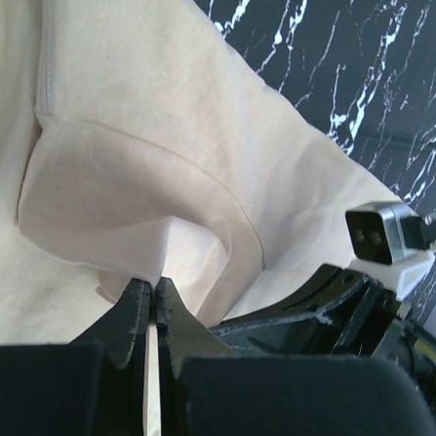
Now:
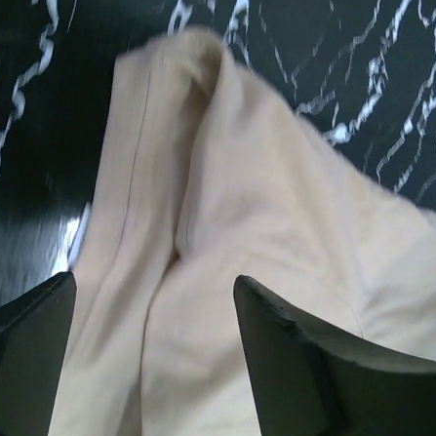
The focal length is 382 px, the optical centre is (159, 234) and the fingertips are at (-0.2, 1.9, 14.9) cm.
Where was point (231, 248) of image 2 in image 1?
[101, 127]
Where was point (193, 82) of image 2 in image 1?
out of view
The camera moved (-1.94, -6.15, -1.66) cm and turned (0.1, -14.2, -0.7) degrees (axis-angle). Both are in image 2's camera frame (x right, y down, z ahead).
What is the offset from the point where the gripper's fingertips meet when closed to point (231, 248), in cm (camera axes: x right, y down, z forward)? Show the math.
Match in image 1: (101, 127)
Lens distortion: small
Without the rotation = (101, 127) rotated by (-0.1, 14.2, 0.7) degrees = (198, 128)
Shift in y = 128 - 248 = -120 px
Pixels from centre = 128 - 234 = -106 px
Depth = (focal length * move down - pixels from centre * move ahead) / shift = (382 * (-6.15) - (-106) * (-1.66)) / (-120) = (-2349.3 - 175.96) / (-120) = -2525.26 / (-120) = 21.0 cm
Right of the camera = (x - centre x) * depth / focal length = (231 - 159) * 21.0 / 382 = 4.0 cm
Down from the camera = (y - centre y) * depth / focal length = (248 - 234) * 21.0 / 382 = 0.8 cm
Offset = (right, down, depth) - fingertips = (4.0, 0.8, 21.0) - (-0.2, 1.9, 14.9) = (4.2, -1.1, 6.1) cm
Would closing now pinch that exact spot? no
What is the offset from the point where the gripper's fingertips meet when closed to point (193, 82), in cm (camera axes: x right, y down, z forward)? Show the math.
Match in image 1: out of view, so can't triangulate
Estimated depth ≈ 17.2 cm
Right of the camera = (x - centre x) * depth / focal length = (193 - 159) * 17.2 / 382 = 1.5 cm
Down from the camera = (y - centre y) * depth / focal length = (82 - 234) * 17.2 / 382 = -6.8 cm
Offset = (right, down, depth) - fingertips = (1.5, -6.8, 17.2) - (-0.2, 1.9, 14.9) = (1.7, -8.7, 2.3) cm
Would closing now pinch that exact spot? no
